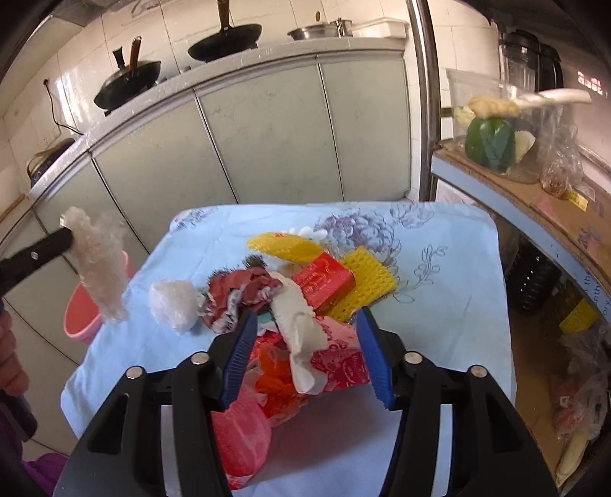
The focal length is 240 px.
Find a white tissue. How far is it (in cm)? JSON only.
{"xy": [302, 328], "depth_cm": 12.4}
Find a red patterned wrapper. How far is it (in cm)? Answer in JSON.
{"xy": [344, 363], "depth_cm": 13.6}
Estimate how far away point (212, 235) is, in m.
0.353
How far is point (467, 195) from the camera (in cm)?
32.5
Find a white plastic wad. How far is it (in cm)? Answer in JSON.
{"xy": [174, 304], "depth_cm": 21.0}
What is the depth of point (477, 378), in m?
0.058
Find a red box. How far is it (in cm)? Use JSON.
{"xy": [325, 283], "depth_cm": 19.1}
